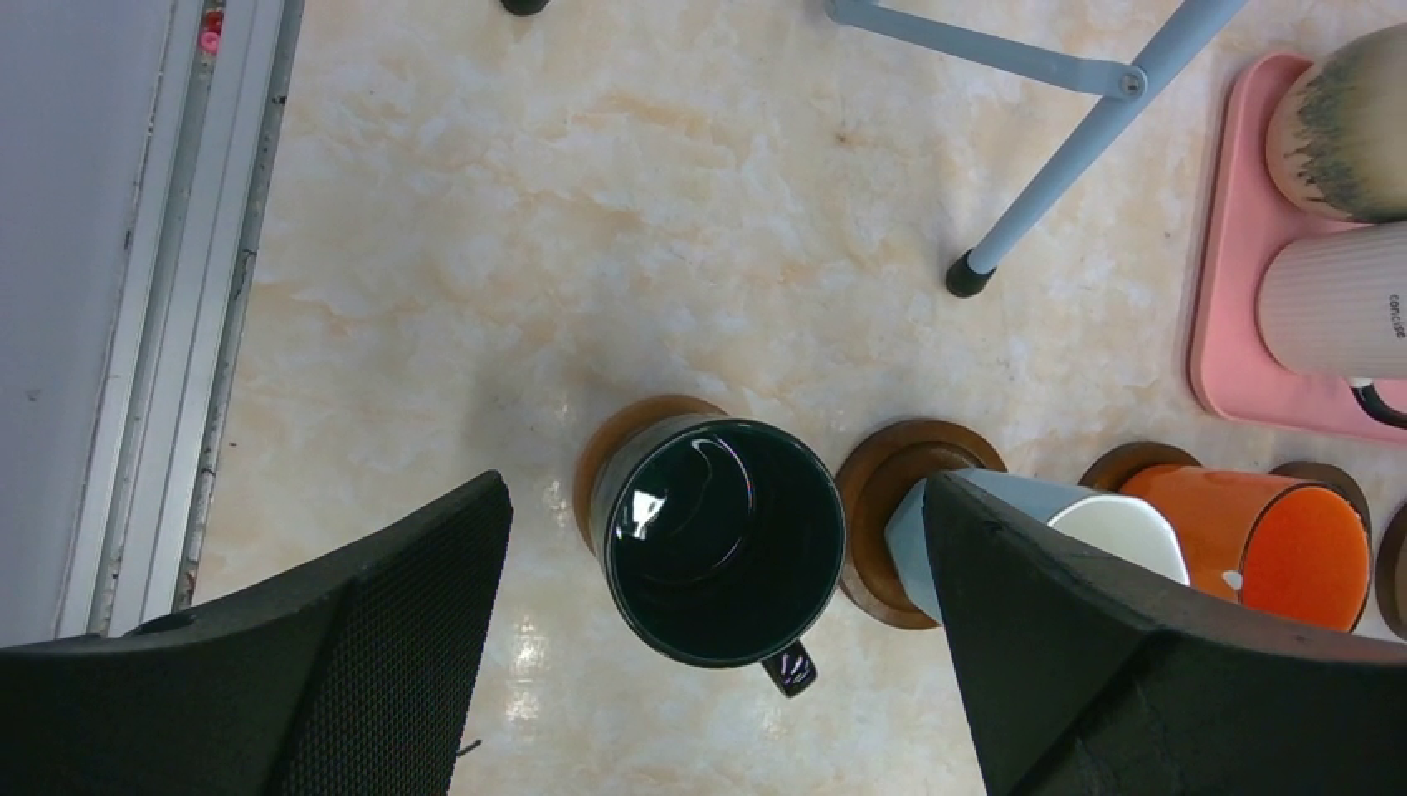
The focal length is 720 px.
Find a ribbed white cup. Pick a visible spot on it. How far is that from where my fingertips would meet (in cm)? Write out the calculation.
Where the fingertips would meet: pixel (715, 491), depth: about 14.9 cm
Ribbed white cup: pixel (1331, 314), depth: about 40.1 cm
Forward = object depth - fingertip depth = 40.1 - 14.9 = 25.2 cm
Right of the fingertips: about 34.9 cm
Down from the fingertips: about -6.7 cm
Distance = sqrt(forward^2 + right^2 + down^2) = sqrt(25.2^2 + 34.9^2 + (-6.7)^2) = 43.6 cm
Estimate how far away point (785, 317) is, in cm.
35.0
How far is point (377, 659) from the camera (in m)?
0.091
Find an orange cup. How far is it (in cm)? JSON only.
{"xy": [1258, 513], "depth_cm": 32.2}
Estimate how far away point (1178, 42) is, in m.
0.210
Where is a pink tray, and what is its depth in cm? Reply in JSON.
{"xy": [1248, 390], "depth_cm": 43.9}
